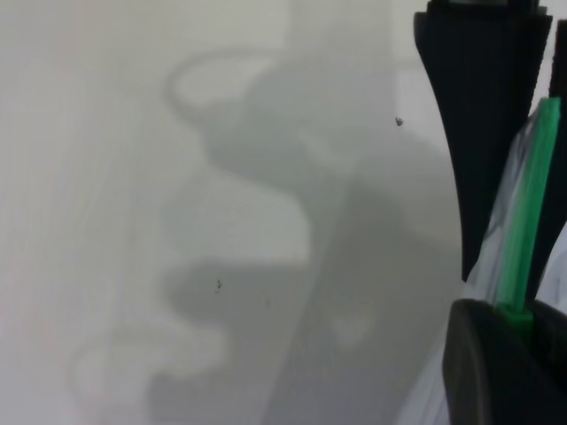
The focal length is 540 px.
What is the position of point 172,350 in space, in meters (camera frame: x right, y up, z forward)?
(-0.065, -0.072, 0.300)

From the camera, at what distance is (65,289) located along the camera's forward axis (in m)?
0.302

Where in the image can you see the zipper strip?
[532, 204]

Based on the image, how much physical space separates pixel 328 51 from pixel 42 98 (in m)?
0.166

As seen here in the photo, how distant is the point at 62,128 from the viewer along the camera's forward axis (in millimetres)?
310

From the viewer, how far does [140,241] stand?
30.6 cm

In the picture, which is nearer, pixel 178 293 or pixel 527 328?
pixel 527 328

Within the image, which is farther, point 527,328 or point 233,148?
point 233,148

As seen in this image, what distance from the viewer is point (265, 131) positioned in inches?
12.40

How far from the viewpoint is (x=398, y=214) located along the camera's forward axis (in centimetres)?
31.6

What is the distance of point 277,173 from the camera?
312 mm

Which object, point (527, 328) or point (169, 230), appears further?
point (169, 230)

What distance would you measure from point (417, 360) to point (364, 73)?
0.170m

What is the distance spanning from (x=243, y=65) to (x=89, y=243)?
5.28 inches

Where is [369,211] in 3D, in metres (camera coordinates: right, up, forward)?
(0.047, 0.005, 0.315)

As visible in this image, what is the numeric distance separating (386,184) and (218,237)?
102mm

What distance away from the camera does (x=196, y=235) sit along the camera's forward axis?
30.8 centimetres

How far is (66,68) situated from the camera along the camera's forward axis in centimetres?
31.2
